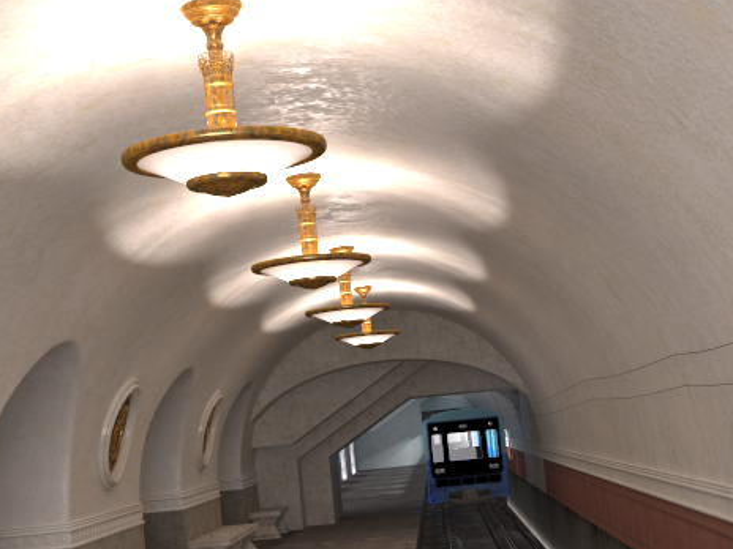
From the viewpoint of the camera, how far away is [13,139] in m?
7.89

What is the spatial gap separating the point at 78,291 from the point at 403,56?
4669 mm

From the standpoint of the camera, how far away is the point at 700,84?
5.76 m

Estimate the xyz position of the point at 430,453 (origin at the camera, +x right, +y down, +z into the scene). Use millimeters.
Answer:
(1706, 4779, 37124)

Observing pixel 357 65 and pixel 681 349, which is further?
pixel 681 349

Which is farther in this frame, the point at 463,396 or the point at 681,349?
the point at 463,396

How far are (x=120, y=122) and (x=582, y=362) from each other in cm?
835

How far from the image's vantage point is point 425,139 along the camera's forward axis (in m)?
9.96

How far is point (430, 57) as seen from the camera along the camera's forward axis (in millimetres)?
7692

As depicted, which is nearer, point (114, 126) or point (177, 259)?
point (114, 126)

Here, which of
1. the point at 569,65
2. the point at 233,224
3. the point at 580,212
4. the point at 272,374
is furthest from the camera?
the point at 272,374

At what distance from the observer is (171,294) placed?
1434cm

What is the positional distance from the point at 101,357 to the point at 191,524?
6992mm

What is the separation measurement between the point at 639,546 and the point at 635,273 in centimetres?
544

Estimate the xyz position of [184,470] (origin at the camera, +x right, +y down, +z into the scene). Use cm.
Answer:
(-257, 278, 1965)

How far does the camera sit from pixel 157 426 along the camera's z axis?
19.3 m

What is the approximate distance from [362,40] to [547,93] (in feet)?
3.42

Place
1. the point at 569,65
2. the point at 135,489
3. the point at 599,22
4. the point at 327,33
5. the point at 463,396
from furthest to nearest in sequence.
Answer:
the point at 463,396 → the point at 135,489 → the point at 327,33 → the point at 569,65 → the point at 599,22

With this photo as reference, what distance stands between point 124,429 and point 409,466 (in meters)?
47.5

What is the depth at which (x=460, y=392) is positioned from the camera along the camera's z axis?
28.3 meters

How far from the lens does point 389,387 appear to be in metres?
27.6

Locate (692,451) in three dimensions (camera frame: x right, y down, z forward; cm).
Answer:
(251, 137, 1072)

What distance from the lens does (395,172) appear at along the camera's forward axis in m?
11.6
